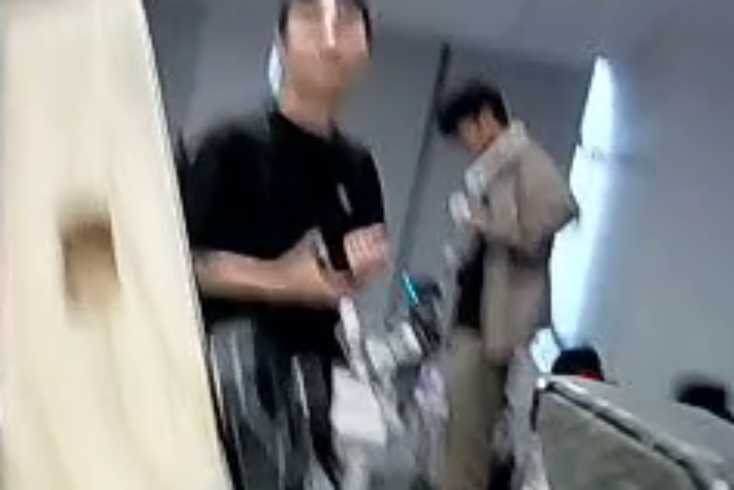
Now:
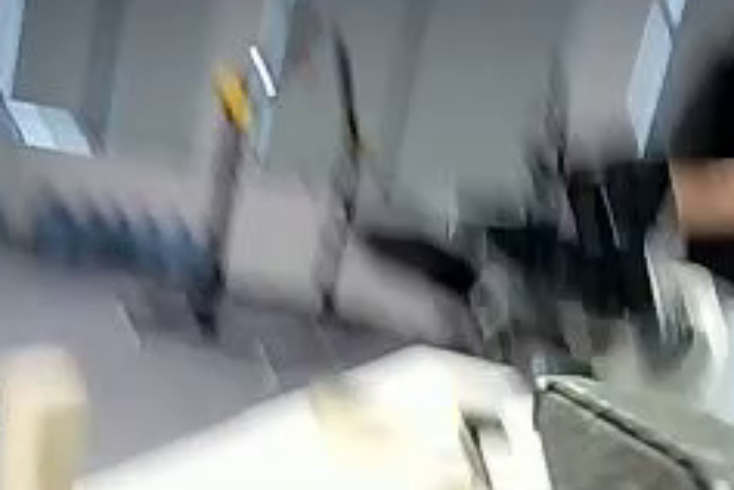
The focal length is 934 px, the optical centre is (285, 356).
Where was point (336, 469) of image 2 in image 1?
out of view
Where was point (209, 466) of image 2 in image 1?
out of view
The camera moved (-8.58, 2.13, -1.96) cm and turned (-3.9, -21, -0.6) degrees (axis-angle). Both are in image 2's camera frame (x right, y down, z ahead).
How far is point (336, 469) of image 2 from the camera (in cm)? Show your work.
In image 1: out of view, so can't triangulate
Depth by eye ≈ 105.1 cm
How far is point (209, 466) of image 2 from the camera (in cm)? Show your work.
In image 1: out of view, so can't triangulate
Depth by eye ≈ 98.5 cm
